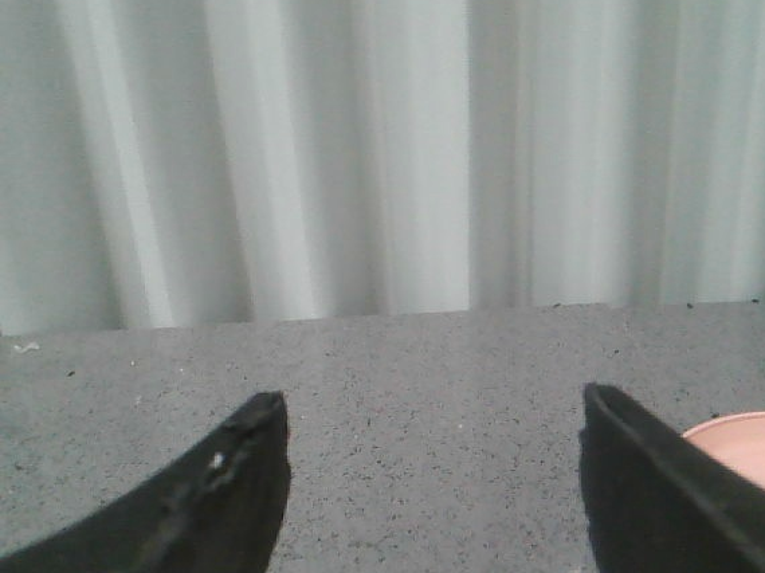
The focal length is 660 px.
Prompt: If arms enter from the left and right edges of the photo and the nearer arm always does the grasp, should the right arm take the plate at pixel x=756, y=444?
Response: yes

Prompt: Mirror this picture across its vertical midline: is the plate at pixel x=756, y=444 now left or right of centre?
Response: left

